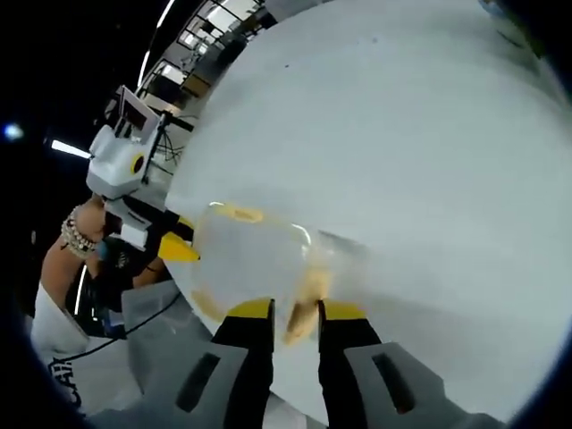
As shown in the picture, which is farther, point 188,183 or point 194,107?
point 194,107

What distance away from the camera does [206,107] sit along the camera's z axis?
0.641 meters

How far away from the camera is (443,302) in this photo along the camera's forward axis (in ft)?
0.367

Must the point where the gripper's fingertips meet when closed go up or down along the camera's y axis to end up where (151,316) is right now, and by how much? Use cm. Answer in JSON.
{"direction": "down", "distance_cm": 18.8}

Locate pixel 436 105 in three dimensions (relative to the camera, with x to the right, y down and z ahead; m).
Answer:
(0.166, -0.129, 0.143)

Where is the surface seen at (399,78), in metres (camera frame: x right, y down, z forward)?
(0.146, -0.190, 0.175)

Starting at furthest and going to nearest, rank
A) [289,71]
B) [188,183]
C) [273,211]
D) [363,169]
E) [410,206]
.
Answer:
1. [188,183]
2. [289,71]
3. [273,211]
4. [363,169]
5. [410,206]

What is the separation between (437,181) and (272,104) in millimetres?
321

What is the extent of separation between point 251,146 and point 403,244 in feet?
0.958

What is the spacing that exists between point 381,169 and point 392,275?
106 mm

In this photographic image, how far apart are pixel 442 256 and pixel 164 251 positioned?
26.9 centimetres

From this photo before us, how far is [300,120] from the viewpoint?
0.263 metres

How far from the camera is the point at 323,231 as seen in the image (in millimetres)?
201

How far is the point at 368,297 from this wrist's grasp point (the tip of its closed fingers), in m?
0.068

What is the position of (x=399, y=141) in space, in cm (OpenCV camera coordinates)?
(11.4, -8.1, 16.8)

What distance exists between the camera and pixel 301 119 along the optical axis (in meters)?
0.263

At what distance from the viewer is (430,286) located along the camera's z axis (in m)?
0.124

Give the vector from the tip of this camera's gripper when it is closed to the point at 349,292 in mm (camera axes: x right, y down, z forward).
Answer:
(43, 18, 40)

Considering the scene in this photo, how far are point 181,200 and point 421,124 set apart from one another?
1.896 ft

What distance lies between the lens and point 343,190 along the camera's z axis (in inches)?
7.76

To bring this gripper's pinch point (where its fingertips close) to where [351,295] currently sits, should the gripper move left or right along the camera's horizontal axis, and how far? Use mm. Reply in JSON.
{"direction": "right", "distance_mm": 45}

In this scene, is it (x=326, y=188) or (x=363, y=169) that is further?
(x=326, y=188)

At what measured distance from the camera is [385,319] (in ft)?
0.459

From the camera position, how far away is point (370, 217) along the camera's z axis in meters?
0.173

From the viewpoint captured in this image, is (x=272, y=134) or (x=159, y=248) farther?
(x=272, y=134)

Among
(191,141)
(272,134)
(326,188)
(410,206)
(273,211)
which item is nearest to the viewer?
(410,206)

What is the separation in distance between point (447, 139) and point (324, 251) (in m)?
0.181
